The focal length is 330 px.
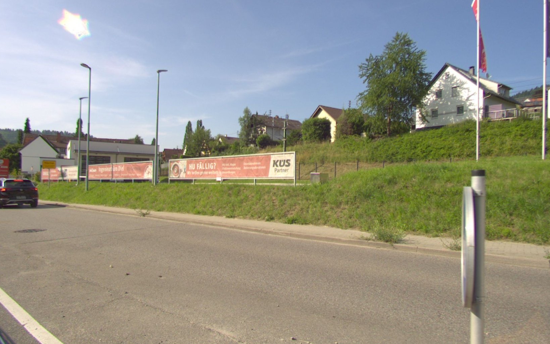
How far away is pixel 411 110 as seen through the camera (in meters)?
46.8

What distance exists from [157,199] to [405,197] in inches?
341

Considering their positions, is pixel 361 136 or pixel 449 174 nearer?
pixel 449 174

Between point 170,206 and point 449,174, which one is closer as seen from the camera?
point 449,174

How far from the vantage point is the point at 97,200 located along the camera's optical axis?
1243 centimetres

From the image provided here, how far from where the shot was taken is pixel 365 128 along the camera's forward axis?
57571mm

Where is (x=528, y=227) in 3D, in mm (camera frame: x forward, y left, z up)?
(7052, -5205, -1106)

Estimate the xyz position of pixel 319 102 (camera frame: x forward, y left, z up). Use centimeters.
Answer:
(6840, -900, 1374)

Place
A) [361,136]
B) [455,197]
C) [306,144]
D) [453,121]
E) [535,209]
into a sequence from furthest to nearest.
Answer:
1. [306,144]
2. [361,136]
3. [453,121]
4. [455,197]
5. [535,209]

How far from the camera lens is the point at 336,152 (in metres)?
48.0

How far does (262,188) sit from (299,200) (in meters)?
1.89

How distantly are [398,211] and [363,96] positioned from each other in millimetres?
44082

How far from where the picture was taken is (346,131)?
55923mm

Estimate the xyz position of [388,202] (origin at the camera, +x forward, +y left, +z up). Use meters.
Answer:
(9.12, -3.05, -0.80)

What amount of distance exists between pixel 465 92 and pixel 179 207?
46.6 m

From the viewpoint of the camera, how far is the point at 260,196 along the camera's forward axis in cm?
1146

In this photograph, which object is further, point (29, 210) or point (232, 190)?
point (232, 190)

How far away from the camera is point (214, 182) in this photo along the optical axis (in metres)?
13.6

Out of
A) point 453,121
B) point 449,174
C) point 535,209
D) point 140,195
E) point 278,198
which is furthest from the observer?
point 453,121

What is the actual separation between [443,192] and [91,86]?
68.6ft

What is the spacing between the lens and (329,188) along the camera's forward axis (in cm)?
1059

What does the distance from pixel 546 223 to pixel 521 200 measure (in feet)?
2.99

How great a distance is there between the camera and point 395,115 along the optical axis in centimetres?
4897
